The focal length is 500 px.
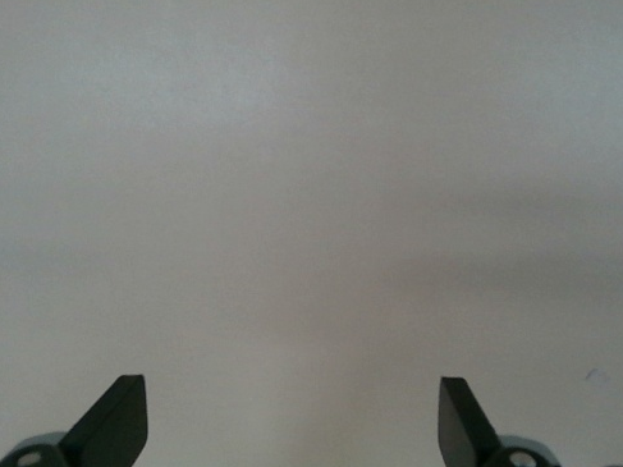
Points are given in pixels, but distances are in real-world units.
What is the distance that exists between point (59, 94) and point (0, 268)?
0.244 metres

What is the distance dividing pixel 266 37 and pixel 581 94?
36.6 centimetres

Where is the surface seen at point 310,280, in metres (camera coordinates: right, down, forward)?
(-0.001, 0.059, 0.624)

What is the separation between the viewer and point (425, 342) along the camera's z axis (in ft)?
2.058

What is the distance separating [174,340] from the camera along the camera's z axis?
0.658 metres

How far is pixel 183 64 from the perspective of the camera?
58.3cm

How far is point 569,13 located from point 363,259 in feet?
1.192

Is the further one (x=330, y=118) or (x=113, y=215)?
(x=113, y=215)

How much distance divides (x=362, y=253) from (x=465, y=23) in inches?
11.45

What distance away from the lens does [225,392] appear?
0.666 metres

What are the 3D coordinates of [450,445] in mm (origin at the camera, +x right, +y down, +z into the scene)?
(39, 60, 140)

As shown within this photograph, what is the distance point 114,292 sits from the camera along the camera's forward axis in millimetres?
651

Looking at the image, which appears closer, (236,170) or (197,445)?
(236,170)

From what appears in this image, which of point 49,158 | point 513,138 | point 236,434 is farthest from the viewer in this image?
point 236,434

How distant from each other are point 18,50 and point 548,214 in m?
0.666

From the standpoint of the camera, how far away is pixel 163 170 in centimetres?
61.2

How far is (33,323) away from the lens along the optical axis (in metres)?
0.670

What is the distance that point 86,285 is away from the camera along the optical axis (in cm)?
65.3

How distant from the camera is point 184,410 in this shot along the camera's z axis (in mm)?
677

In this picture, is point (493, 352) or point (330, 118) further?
point (493, 352)

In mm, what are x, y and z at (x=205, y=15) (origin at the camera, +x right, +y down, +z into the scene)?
(-123, -253, 569)

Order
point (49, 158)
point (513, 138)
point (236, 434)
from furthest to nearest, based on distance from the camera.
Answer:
1. point (236, 434)
2. point (49, 158)
3. point (513, 138)

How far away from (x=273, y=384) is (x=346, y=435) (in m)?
0.120
